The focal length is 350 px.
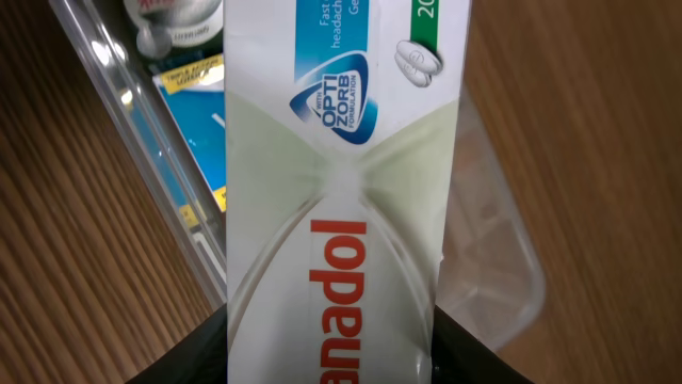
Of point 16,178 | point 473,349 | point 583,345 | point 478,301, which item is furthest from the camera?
point 583,345

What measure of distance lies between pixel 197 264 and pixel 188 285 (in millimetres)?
14

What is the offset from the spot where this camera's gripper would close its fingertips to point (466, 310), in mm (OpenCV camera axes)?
(99, 57, 169)

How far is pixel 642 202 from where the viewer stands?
31.7 cm

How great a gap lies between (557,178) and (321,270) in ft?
0.951

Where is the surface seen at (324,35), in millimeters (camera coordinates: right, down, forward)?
(-3, -32, 71)

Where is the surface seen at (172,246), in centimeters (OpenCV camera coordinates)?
(-10.2, 3.5, 21.2)

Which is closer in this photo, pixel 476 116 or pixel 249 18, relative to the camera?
pixel 249 18

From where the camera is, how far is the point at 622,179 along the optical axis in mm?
312

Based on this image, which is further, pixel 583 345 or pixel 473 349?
pixel 583 345

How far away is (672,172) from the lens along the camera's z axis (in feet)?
1.079

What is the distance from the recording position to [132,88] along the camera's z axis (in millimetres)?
197

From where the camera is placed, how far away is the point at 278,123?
73 mm

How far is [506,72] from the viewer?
282 millimetres

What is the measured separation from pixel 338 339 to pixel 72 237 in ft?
0.643

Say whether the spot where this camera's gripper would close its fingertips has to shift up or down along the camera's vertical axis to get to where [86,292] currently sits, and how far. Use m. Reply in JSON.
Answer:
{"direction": "down", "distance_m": 0.025}

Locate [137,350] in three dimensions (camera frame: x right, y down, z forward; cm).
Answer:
(-11.9, 9.5, 20.5)

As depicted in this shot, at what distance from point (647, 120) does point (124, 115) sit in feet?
1.430

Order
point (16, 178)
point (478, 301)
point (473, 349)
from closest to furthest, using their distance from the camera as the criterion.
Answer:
1. point (473, 349)
2. point (16, 178)
3. point (478, 301)

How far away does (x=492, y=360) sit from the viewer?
0.063 meters

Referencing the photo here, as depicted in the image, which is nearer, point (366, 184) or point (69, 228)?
point (366, 184)

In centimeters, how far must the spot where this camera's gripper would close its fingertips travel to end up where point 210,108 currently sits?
14.2

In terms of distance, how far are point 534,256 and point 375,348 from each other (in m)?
0.257

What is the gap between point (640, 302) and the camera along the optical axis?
12.28 inches

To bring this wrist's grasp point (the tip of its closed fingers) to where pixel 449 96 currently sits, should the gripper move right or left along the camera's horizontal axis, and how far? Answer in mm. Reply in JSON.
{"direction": "right", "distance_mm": 24}

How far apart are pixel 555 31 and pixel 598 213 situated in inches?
6.46

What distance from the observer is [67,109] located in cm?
20.0
